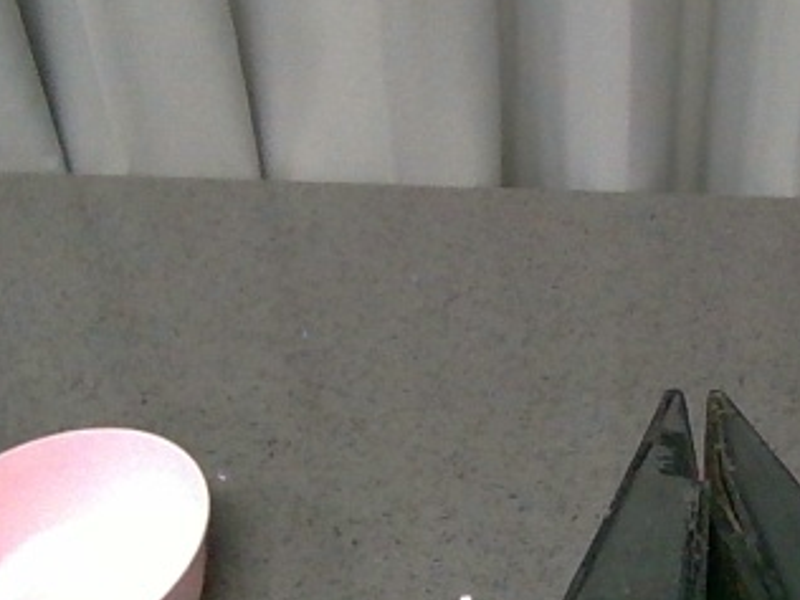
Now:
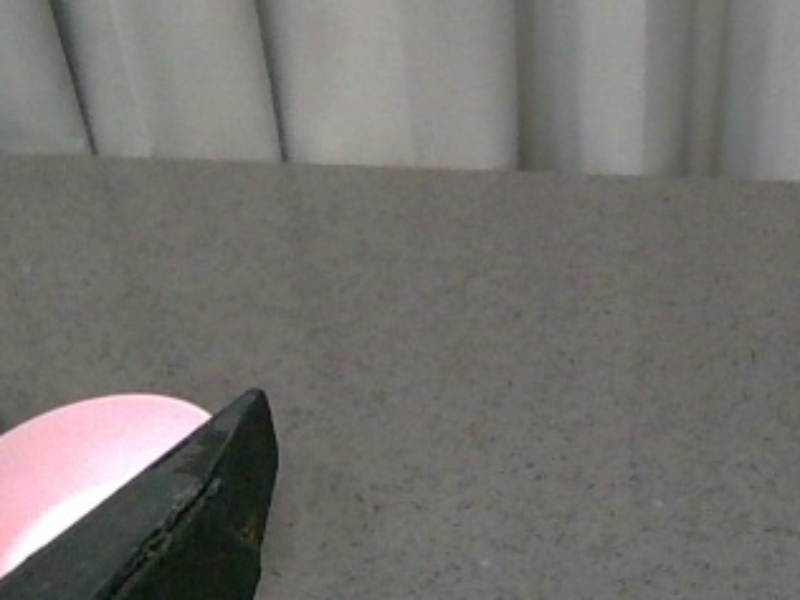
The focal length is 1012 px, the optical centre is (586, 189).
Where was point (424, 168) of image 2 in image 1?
[406, 184]
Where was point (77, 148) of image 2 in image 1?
[51, 166]
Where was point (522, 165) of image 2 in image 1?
[506, 182]
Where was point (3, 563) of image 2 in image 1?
out of view
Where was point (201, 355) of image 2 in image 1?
[175, 383]
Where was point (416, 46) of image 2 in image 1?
[397, 61]
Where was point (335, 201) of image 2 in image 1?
[315, 219]
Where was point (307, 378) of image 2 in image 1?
[284, 405]
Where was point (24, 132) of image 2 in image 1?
out of view
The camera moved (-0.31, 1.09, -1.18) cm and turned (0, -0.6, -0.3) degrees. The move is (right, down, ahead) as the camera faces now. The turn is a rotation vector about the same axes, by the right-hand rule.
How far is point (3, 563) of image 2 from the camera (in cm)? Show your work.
Match in image 1: out of view, so can't triangulate
Depth by eye ≈ 42.0 cm
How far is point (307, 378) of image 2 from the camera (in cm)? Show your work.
Match in image 1: (284, 405)
Lens distortion: small
With the camera's turn undone = (284, 405) rotated by (0, 0.6, 0.3) degrees = (294, 403)
Disparity in y = 403 − 378 = 25 px
Pixels from centre = 403 − 189 = 214 px
Depth = (focal length × move down − pixels from centre × move ahead) ÷ disparity = (1012 × 1.09 − 214 × (-1.18)) ÷ 25 = (1103.08 − (-252.52)) ÷ 25 = 1355.6 ÷ 25 = 54.2 cm
